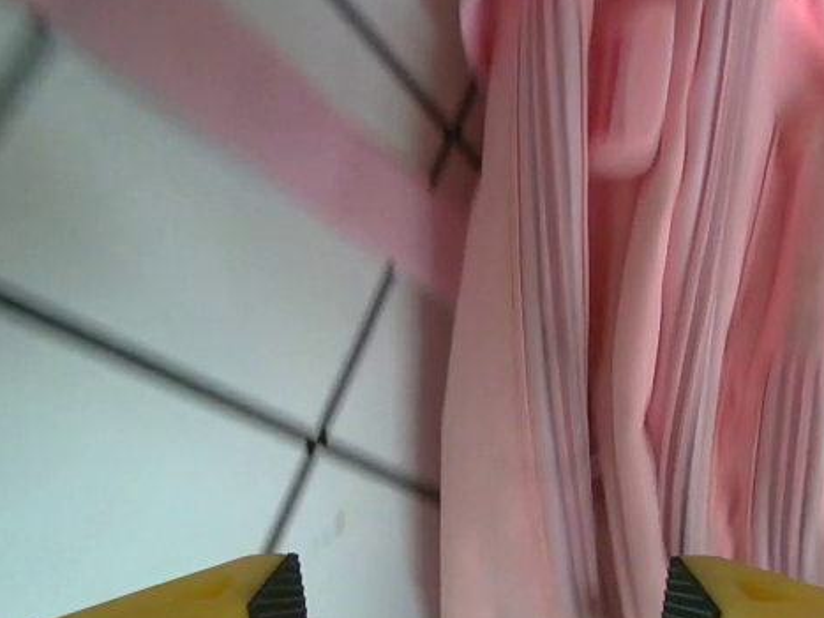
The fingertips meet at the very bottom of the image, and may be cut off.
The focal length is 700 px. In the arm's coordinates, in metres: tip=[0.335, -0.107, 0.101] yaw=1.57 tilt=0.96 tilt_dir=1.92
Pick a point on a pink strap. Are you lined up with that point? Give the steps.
Pink strap: at (133, 7)
Where the gripper would land, going straight down: (139, 450)
Error right in the picture ≈ 0.005 m
Error up in the picture ≈ 0.090 m
Picture right, in the arm's axes = (cos(yaw), sin(yaw)) = (cos(1.57), sin(1.57)) = (0.001, 1.000)
Picture up, in the arm's axes = (-sin(yaw), cos(yaw)) = (-1.000, 0.001)
Move = error right × picture right + error up × picture up = 0.005 × (0.001, 1.000) + 0.090 × (-1.000, 0.001) = (-0.090, 0.005) m
New position = tip + move = (0.335, -0.107) + (-0.090, 0.005) = (0.245, -0.102) m
Distance to move = √((-0.090)² + 0.005²) = 0.090 m
Lined up (within 0.02 m)? 0.090 ≥ 0.02, so no
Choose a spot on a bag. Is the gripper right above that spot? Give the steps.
Bag: at (681, 39)
Where the gripper would land, going straight down: (139, 450)
Error right in the picture ≈ 0.087 m
Error up in the picture ≈ 0.087 m
Picture right, in the arm's axes = (cos(yaw), sin(yaw)) = (cos(1.57), sin(1.57)) = (0.001, 1.000)
Picture up, in the arm's axes = (-sin(yaw), cos(yaw)) = (-1.000, 0.001)
Move = error right × picture right + error up × picture up = 0.087 × (0.001, 1.000) + 0.087 × (-1.000, 0.001) = (-0.087, 0.087) m
New position = tip + move = (0.335, -0.107) + (-0.087, 0.087) = (0.248, -0.020) m
Distance to move = √((-0.087)² + 0.087²) = 0.123 m
Lined up (within 0.02 m)? 0.123 ≥ 0.02, so no
